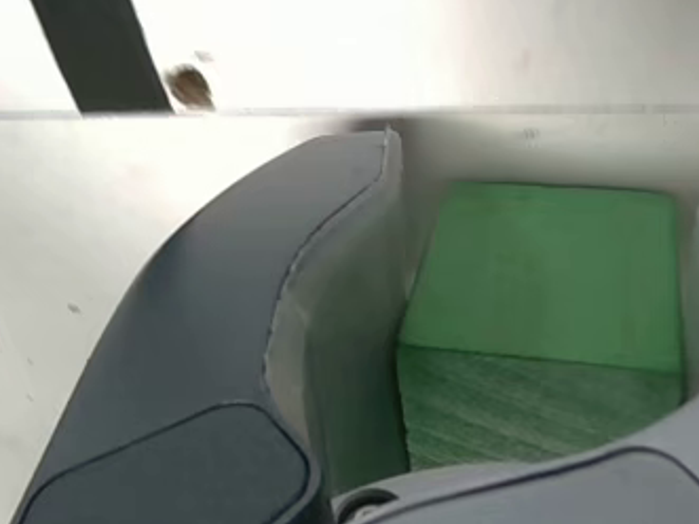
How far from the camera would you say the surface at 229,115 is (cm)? Roughly 15.0 centimeters.
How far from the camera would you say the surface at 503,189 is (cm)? Roughly 13.9 centimeters.
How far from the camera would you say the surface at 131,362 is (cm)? Roughly 8.4 centimeters.
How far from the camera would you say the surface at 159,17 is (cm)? Roughly 14.1 centimeters.
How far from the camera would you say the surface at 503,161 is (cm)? Roughly 14.0 centimeters.
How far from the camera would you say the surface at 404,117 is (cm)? Roughly 14.0 centimeters.
